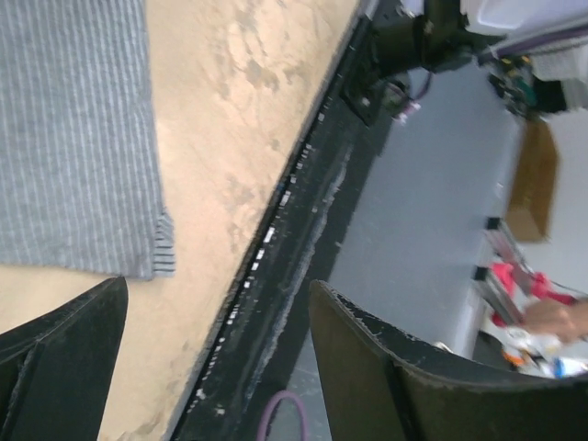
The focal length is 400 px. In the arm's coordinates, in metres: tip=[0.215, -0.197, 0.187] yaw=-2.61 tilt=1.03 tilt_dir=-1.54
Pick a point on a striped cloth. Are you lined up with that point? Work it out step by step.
Striped cloth: pixel (5, 167)
Spot straight below the gripper: (70, 258)
Gap right in the image: about -0.044 m
Gap up in the image: about 0.062 m
Image right, in the arm's axes = (cos(yaw), sin(yaw)) = (cos(-2.61), sin(-2.61)) = (-0.862, -0.507)
Image up, in the arm's axes = (-sin(yaw), cos(yaw)) = (0.507, -0.862)
Move = gap right * image right + gap up * image up = -0.044 * (-0.862, -0.507) + 0.062 * (0.507, -0.862) = (0.069, -0.031) m
New position = tip + move = (0.215, -0.197) + (0.069, -0.031) = (0.284, -0.228) m
Distance to move = sqrt(0.069^2 + (-0.031)^2) = 0.076 m
Lined up (within 0.02 m)? 0.076 >= 0.02, so no
